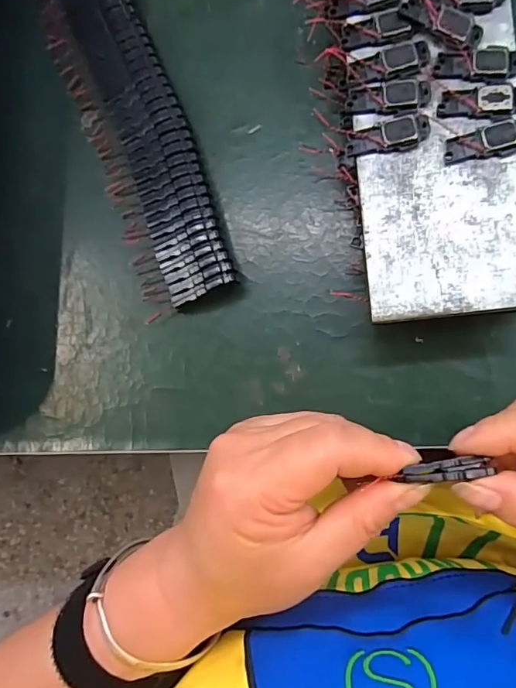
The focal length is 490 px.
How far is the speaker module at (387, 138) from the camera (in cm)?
23.0
